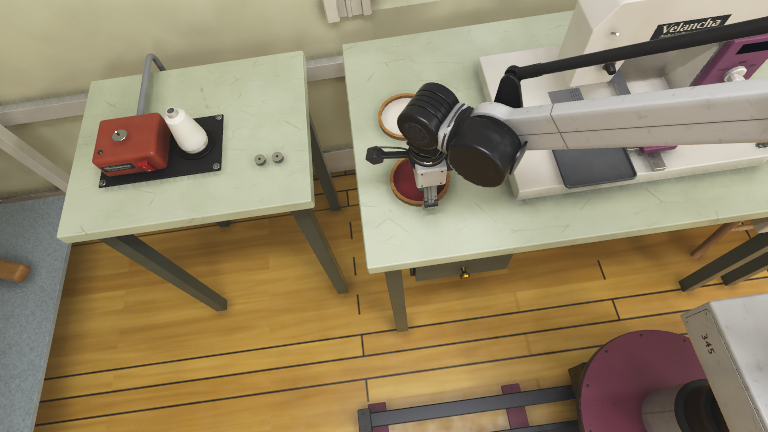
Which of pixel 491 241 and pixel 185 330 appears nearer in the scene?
pixel 491 241

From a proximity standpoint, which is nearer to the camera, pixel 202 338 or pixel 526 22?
pixel 526 22

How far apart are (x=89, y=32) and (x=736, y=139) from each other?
141.0 cm

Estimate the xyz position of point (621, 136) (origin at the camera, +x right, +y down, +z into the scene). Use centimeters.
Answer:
(27.4, -9.2, 51.4)

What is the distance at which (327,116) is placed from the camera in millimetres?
1599

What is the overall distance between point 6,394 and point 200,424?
0.568 m

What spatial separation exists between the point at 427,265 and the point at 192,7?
901 millimetres

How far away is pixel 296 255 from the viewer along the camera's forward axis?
5.739ft

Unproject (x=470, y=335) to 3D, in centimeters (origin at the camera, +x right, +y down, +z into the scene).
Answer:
(30.4, 42.0, 156.8)

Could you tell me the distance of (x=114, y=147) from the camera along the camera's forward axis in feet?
3.176

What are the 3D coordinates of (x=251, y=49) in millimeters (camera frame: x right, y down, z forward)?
(-385, -483, 1296)

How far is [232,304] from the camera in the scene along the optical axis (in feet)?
5.512

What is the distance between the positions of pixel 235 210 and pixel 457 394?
0.982 metres

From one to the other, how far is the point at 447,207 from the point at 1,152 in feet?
5.273

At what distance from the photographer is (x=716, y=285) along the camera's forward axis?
1.582 m

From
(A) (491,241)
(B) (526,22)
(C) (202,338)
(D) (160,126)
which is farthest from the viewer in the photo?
(C) (202,338)

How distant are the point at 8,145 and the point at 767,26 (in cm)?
172.6

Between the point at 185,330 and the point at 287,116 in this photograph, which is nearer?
the point at 287,116

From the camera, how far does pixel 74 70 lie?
4.213 feet

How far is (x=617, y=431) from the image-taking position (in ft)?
3.868

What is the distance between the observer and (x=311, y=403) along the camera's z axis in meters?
1.507

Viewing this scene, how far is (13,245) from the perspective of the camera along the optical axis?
1572mm

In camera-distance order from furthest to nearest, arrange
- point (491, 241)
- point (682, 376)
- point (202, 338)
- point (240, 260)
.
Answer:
point (240, 260) → point (202, 338) → point (682, 376) → point (491, 241)
